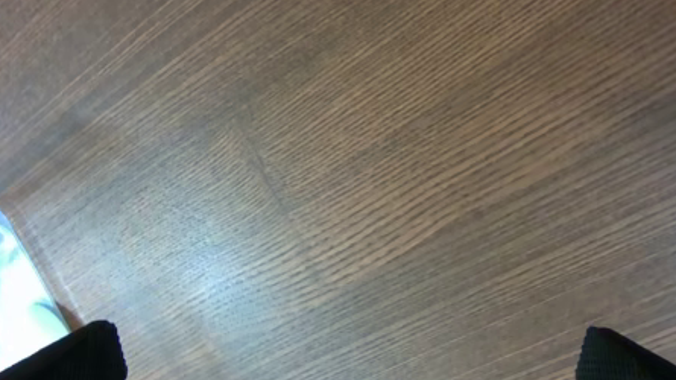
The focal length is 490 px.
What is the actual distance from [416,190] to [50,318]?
22.9 centimetres

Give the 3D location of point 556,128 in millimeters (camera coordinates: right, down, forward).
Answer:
(95, -27, 211)

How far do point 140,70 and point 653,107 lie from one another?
248mm

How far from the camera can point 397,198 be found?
23.4cm

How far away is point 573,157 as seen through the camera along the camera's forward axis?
0.690ft

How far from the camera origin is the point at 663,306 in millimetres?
208

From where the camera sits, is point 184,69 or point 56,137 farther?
point 56,137

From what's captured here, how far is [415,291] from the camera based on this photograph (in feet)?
0.78

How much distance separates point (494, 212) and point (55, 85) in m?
0.25

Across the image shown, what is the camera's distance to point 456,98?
22.1 cm

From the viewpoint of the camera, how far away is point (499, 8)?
0.21 meters

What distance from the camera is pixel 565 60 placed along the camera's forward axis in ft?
0.68

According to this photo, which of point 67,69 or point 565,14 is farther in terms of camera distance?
point 67,69

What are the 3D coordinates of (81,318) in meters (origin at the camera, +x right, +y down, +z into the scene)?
(-0.150, 0.075, 0.294)

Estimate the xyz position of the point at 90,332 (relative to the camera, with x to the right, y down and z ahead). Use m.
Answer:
(-0.043, 0.025, 0.088)

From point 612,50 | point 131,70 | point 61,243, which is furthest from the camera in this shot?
point 61,243

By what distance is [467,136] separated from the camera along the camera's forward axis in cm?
22.1

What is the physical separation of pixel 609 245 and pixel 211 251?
0.19 m

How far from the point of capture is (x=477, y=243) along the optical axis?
8.91 inches

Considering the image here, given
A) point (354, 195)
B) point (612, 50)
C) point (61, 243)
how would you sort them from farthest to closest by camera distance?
point (61, 243), point (354, 195), point (612, 50)

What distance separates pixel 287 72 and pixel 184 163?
2.95 inches

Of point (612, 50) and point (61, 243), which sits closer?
point (612, 50)

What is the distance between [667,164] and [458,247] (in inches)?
3.70
